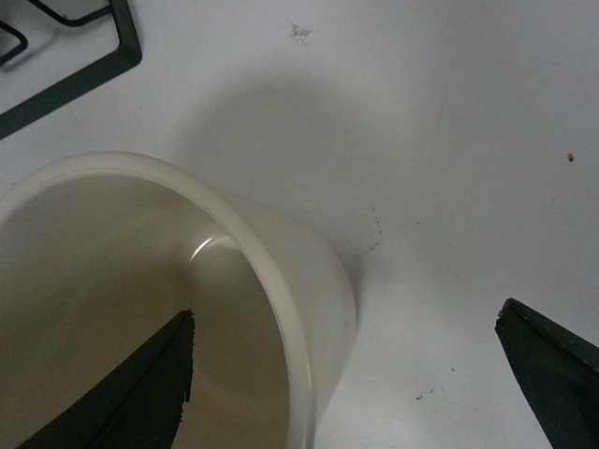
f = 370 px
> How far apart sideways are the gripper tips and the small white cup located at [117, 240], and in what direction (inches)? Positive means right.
-2.8
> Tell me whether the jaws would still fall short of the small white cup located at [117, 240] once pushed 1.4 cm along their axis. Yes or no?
yes
